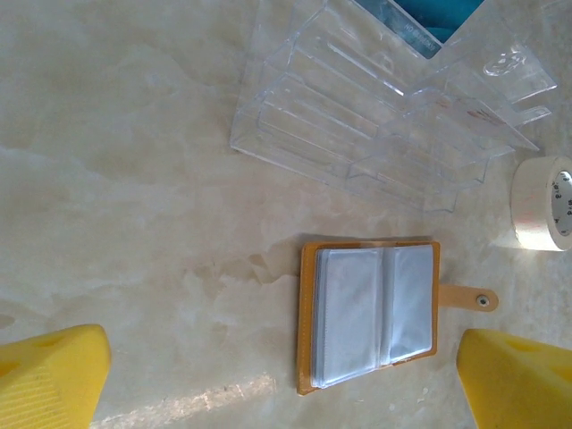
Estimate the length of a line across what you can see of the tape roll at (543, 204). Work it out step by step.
Real size: about 11.1 cm
Edges: (541, 157), (541, 249)
Size in pixels = 249 - 157 = 92 px
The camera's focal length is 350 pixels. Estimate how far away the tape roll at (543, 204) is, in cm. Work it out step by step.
Depth = focal length * real size / size in pixels = 350 * 11.1 / 92 = 42.2 cm
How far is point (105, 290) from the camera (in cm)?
17.7
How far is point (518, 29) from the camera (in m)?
0.434
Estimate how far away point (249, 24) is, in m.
0.223
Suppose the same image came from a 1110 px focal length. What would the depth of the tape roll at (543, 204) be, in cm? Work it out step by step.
Depth = focal length * real size / size in pixels = 1110 * 11.1 / 92 = 133.9 cm
